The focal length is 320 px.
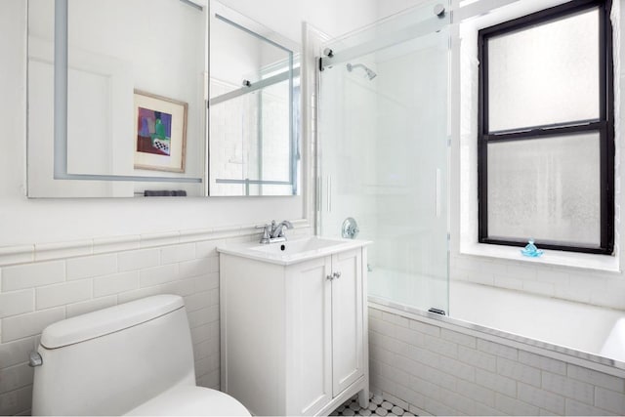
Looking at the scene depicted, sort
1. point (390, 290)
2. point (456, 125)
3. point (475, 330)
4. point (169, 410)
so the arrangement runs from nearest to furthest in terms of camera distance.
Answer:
point (169, 410) < point (475, 330) < point (390, 290) < point (456, 125)

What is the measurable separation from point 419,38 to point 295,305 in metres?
1.61

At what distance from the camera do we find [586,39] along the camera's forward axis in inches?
88.3

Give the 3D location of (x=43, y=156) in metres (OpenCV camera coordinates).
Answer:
(-0.91, -0.18, 1.09)

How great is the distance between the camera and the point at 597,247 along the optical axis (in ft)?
7.18

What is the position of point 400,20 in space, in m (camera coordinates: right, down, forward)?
(0.52, -1.10, 1.88)

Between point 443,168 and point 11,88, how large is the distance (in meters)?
1.84

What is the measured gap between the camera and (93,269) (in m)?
1.20

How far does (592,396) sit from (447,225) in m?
0.89

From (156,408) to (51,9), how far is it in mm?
1416

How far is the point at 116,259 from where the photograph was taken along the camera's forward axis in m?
1.26

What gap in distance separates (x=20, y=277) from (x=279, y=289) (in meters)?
0.87

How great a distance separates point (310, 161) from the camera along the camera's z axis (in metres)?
2.15

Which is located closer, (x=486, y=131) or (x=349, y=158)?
(x=349, y=158)

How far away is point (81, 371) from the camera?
1005 millimetres

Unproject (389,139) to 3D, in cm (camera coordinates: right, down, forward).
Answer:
(49, -44, 206)

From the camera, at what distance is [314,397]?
57.1 inches

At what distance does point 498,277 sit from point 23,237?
107 inches

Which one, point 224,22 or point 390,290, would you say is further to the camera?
point 390,290

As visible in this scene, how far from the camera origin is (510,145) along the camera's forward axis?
256 centimetres

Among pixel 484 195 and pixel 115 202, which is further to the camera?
pixel 484 195

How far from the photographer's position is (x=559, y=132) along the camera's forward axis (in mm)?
2324

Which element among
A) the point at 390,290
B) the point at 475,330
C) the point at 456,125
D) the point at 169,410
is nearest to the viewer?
the point at 169,410
